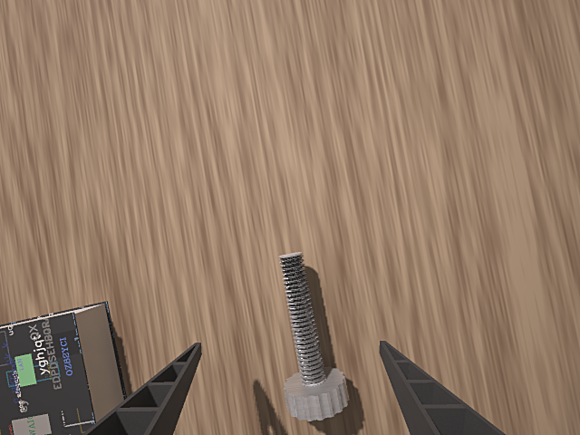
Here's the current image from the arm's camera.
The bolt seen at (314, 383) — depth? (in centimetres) 19.2
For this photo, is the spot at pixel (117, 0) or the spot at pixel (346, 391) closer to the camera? spot at pixel (346, 391)
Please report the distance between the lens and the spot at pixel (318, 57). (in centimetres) 22.4
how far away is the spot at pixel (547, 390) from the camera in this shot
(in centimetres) 20.0
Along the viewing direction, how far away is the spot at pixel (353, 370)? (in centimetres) 21.5
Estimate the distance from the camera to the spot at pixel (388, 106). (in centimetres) 21.7
